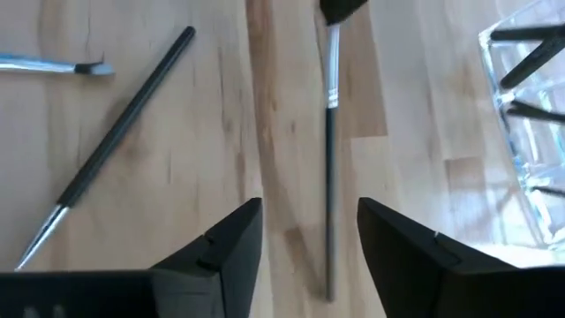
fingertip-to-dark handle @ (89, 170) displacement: 9.8 cm to the left, 0.6 cm up and 2.0 cm forward.
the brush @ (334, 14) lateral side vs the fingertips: Right.
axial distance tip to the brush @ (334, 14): 5.5 cm.
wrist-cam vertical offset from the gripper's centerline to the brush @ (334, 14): 7.2 cm up.
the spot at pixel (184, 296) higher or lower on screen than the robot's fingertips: Lower.
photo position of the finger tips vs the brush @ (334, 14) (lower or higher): Lower.
